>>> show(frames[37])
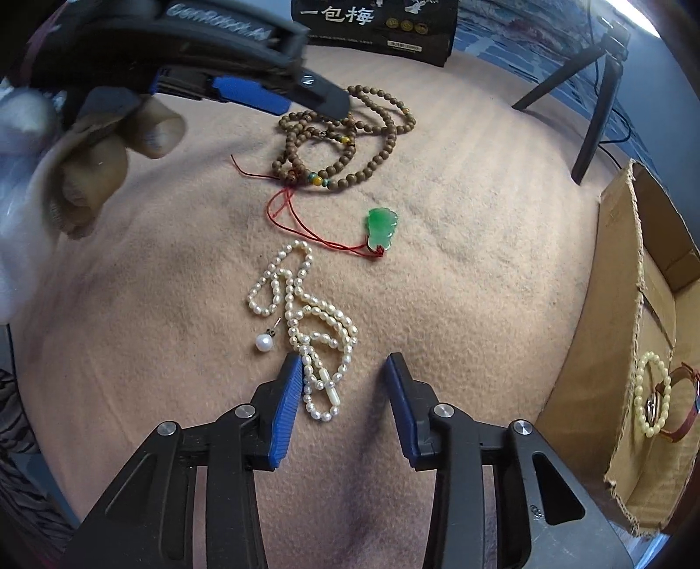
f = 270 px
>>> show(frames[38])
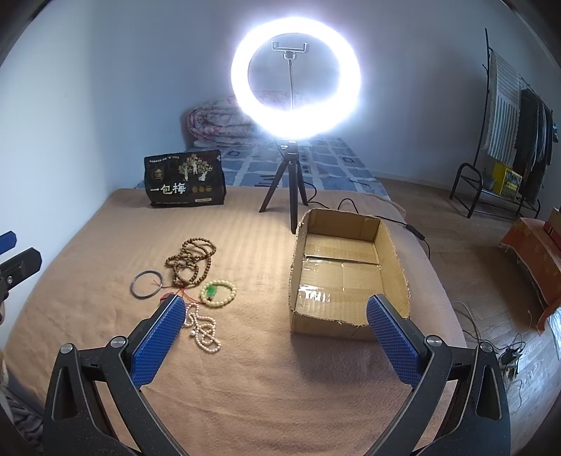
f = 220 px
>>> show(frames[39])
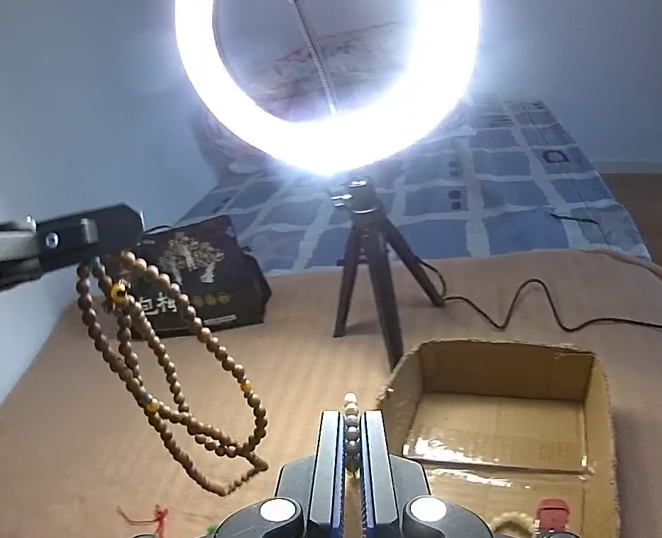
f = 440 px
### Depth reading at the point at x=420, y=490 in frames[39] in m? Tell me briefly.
Depth: 0.083 m.

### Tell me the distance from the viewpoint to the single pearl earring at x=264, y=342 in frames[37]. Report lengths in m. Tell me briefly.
Looks like 0.123 m.

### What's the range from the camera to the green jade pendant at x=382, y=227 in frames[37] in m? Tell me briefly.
Approximately 0.145 m.

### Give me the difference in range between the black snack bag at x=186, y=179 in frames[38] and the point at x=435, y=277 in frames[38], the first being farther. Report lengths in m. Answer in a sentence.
The gap is 0.172 m.

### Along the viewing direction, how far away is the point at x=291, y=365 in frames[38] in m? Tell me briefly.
About 0.249 m from the camera.

